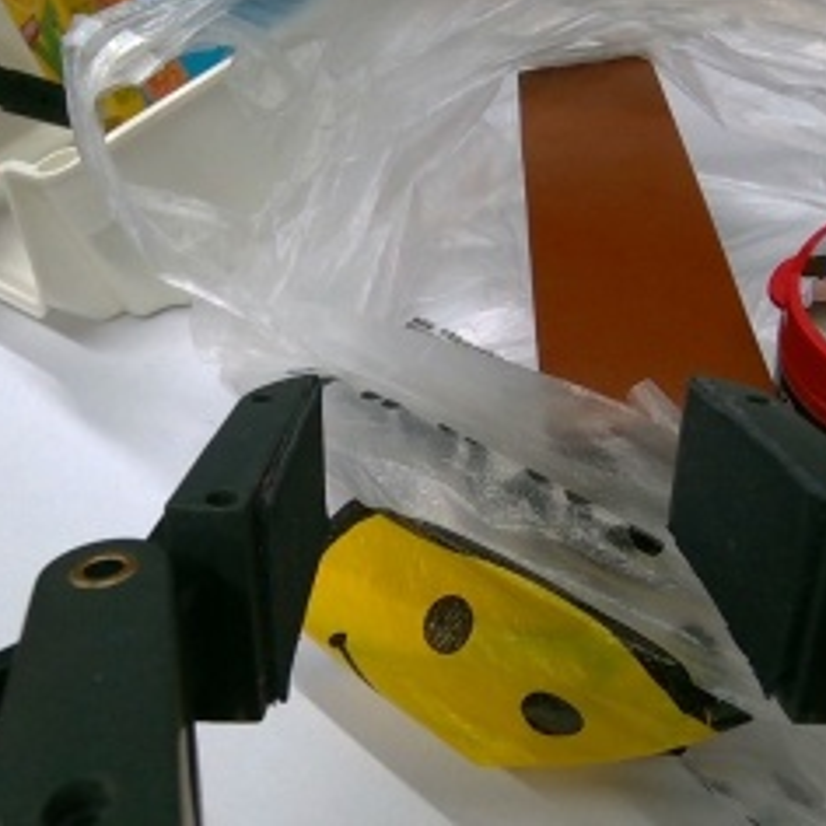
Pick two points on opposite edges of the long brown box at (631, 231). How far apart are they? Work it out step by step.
True size ≈ 4.7 cm
Endpoints: (530, 252), (709, 216)
Size in pixels = √((709 − 530)² + (252 − 216)²) = 183 px
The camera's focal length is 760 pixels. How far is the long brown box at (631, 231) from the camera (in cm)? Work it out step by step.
Depth = focal length × true size ÷ size in pixels = 760 × 4.7 ÷ 183 = 19.5 cm
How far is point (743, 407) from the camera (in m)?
0.09
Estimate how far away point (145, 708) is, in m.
0.05
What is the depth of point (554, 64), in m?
0.27
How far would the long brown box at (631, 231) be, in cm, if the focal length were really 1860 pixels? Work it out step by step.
Depth = focal length × true size ÷ size in pixels = 1860 × 4.7 ÷ 183 = 47.8 cm
